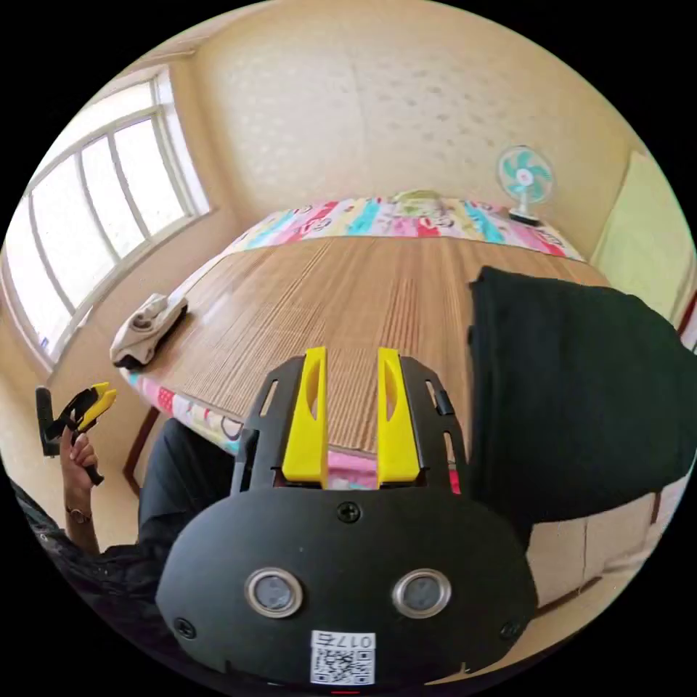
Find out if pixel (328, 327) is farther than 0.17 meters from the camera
Yes
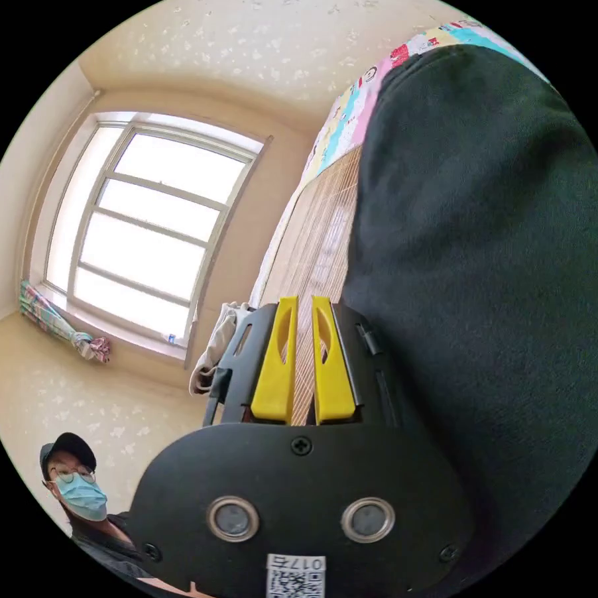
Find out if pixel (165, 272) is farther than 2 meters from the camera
No
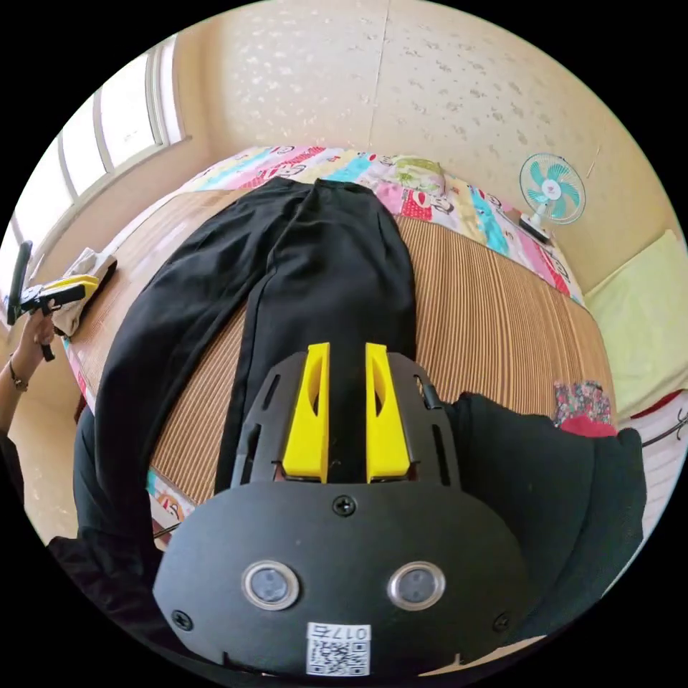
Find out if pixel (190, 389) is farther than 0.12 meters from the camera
Yes
